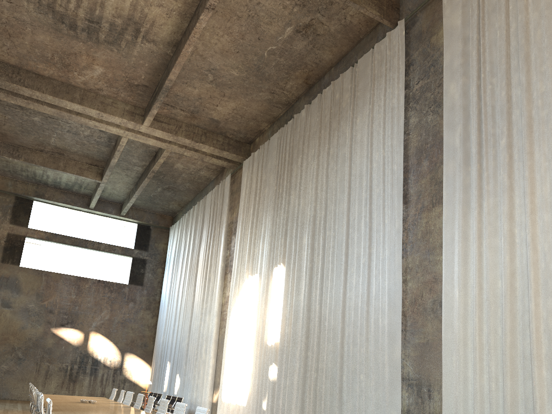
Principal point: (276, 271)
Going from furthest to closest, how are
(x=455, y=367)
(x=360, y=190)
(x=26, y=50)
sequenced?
(x=26, y=50) > (x=360, y=190) > (x=455, y=367)

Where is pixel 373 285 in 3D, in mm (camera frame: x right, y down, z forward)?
(1802, 266, 8774)

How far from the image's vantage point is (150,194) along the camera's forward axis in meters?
21.4

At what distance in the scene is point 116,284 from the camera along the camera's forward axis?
2253 centimetres

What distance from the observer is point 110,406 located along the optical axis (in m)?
9.20

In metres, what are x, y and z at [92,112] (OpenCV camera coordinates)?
(-5.42, -4.68, 14.03)

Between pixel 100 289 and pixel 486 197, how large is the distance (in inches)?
752

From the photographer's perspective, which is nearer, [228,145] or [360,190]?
[360,190]

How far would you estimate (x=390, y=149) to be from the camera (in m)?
9.03

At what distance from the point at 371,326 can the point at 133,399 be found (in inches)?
651

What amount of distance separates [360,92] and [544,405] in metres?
7.40

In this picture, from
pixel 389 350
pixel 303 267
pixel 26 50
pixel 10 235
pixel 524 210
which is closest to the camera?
pixel 524 210

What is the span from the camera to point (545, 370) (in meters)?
5.67

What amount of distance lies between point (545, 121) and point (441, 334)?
331cm

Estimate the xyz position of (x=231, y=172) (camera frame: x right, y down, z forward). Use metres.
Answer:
(-1.64, -3.64, 17.47)

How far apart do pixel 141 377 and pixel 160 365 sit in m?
2.41

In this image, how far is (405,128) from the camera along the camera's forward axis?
29.7 feet

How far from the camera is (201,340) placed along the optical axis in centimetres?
1641

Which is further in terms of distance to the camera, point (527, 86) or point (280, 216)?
point (280, 216)

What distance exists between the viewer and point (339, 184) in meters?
10.4

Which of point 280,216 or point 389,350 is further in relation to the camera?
point 280,216

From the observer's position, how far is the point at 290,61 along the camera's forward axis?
11965 millimetres

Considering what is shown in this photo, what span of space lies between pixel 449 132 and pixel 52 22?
9625 millimetres
